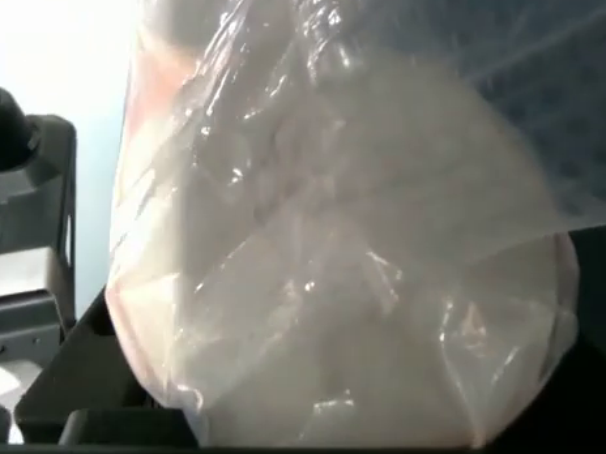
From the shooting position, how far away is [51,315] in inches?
14.83

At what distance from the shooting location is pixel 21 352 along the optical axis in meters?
0.36

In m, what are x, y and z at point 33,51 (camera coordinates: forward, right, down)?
(0.825, -0.542, -0.354)

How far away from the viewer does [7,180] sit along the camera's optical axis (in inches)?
17.19

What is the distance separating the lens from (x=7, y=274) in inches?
14.72

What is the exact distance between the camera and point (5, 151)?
42.7cm

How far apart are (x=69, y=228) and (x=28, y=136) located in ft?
0.38

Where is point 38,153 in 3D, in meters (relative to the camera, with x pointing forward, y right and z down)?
(0.453, -0.291, -0.081)

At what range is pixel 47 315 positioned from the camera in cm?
37.6

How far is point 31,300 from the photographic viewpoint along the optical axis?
0.37m

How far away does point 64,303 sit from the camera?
0.39 meters

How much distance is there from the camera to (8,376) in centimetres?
34.5

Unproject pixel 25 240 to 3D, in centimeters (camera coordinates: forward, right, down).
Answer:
(40.8, -27.6, 1.4)
